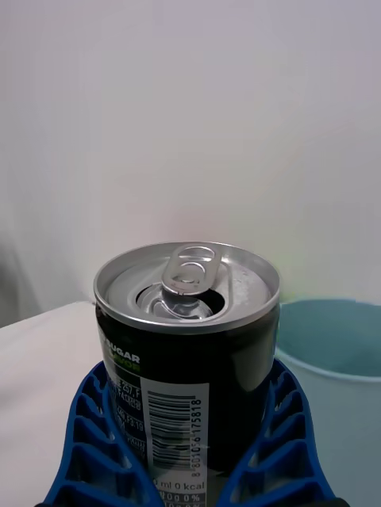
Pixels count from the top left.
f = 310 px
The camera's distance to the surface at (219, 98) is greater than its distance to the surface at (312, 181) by 7.2 centimeters.
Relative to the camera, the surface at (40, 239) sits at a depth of 117.5 centimeters.
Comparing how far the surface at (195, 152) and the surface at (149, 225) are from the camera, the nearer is the surface at (195, 152).
